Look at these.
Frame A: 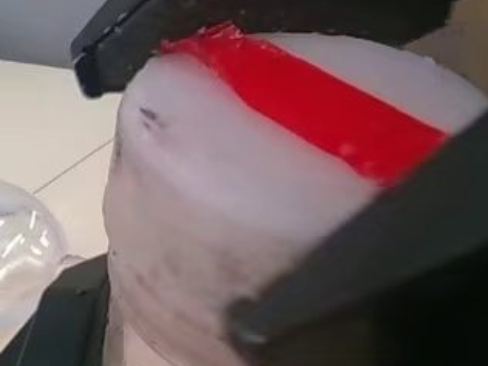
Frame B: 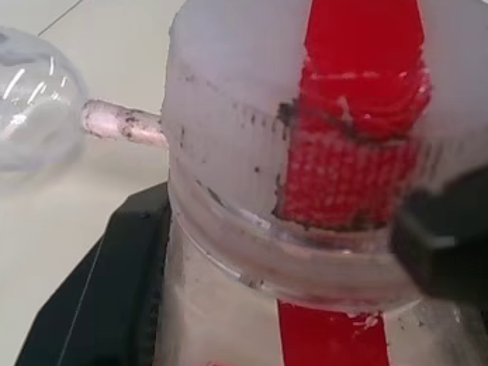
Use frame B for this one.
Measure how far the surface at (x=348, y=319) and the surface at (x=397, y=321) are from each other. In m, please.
0.006 m
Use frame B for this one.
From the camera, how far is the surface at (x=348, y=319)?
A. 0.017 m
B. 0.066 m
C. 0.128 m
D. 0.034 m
B.
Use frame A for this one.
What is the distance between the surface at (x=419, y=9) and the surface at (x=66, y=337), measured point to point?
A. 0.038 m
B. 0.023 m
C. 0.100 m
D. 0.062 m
D.
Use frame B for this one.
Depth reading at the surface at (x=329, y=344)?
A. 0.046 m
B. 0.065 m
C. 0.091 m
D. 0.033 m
B.
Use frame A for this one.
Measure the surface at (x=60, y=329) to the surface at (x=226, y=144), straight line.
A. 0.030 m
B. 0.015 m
A.
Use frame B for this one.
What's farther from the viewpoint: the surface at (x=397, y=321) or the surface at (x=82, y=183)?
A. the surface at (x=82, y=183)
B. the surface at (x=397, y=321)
A.
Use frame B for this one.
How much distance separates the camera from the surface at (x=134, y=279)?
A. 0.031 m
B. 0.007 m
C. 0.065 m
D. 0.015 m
C.
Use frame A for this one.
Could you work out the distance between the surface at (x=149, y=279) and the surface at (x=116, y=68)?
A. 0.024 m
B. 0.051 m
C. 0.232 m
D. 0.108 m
A.
